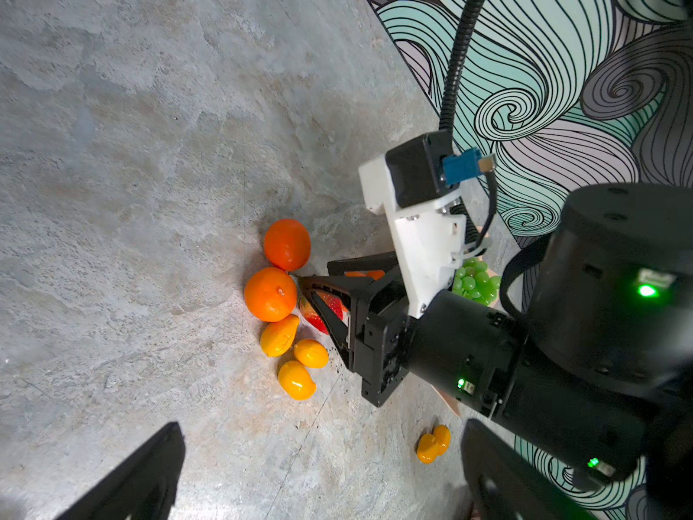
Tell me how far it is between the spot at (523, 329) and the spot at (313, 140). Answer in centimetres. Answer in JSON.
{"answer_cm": 24.9}
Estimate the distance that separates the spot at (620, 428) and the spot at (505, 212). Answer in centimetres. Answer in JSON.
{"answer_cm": 74.2}
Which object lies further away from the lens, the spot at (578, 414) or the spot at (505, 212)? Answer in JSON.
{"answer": "spot at (505, 212)"}
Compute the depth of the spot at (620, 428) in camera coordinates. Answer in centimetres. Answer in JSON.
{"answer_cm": 13.2}
